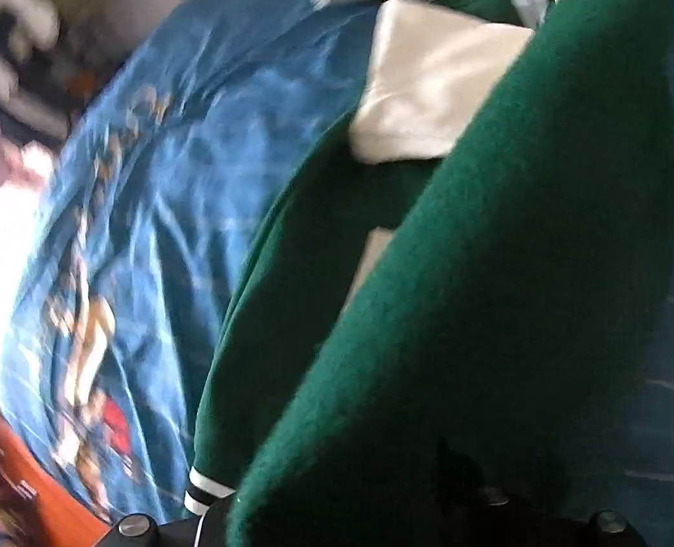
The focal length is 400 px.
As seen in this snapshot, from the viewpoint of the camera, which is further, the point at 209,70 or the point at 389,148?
the point at 209,70

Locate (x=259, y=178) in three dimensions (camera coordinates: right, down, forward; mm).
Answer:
(-81, -99, 394)

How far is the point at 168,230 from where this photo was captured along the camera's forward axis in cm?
41.7

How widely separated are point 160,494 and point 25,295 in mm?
445

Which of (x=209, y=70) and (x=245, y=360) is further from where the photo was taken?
(x=209, y=70)

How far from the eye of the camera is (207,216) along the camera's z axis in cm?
40.1

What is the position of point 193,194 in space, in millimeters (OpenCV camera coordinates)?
(-166, -94, 425)

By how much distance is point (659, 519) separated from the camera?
13.9 centimetres

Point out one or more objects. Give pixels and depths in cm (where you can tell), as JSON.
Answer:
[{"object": "blue bedsheet", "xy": [155, 189], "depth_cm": 45.8}, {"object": "dark green jacket", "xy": [489, 265]}]

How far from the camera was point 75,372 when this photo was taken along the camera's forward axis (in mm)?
393

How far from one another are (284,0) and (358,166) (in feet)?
1.500

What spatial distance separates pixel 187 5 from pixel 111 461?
0.845 metres

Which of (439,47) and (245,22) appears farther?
(245,22)

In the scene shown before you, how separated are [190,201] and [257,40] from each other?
0.292 metres

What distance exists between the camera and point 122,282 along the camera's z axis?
16.28 inches

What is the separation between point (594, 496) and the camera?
0.167 metres

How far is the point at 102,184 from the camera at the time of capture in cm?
50.9

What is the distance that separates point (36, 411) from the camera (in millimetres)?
405
